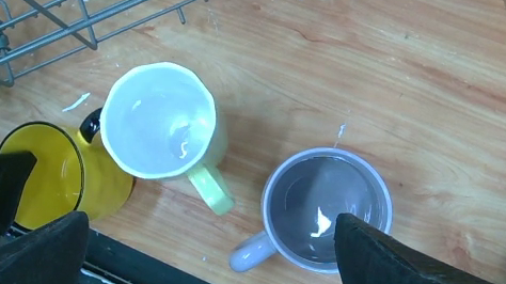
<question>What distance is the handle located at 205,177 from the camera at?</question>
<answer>11.6in</answer>
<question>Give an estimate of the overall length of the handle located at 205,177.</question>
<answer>1.5in</answer>
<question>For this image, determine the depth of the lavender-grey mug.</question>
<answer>14.6in</answer>
